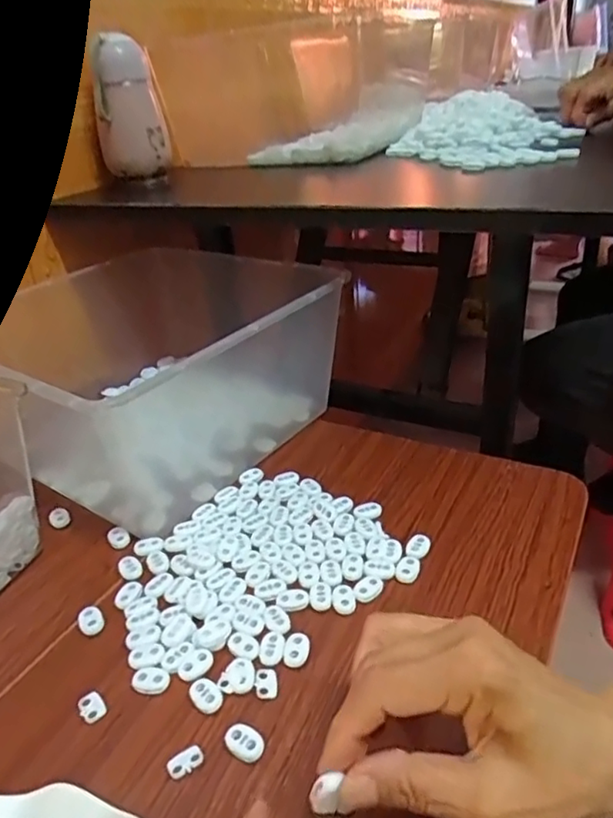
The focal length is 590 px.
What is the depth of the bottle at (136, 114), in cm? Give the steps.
Edges: (113, 32), (142, 179)
Physical size ≈ 17.0 cm
Size in the image = √((142 - 113)² + (179 - 32)²) = 150 px
Depth = focal length × physical size / size in the image = 590 × 17.0 / 150 = 66.9 cm
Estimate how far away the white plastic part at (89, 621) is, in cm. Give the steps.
Edges: (91, 605), (91, 637)
Physical size ≈ 2.1 cm
Size in the image = 637 - 605 = 32 px
Depth = focal length × physical size / size in the image = 590 × 2.1 / 32 = 38.7 cm
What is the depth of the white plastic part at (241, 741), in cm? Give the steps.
Edges: (226, 731), (262, 756)
Physical size ≈ 2.3 cm
Size in the image = √((262 - 226)² + (756 - 731)²) = 44 px
Depth = focal length × physical size / size in the image = 590 × 2.3 / 44 = 30.8 cm
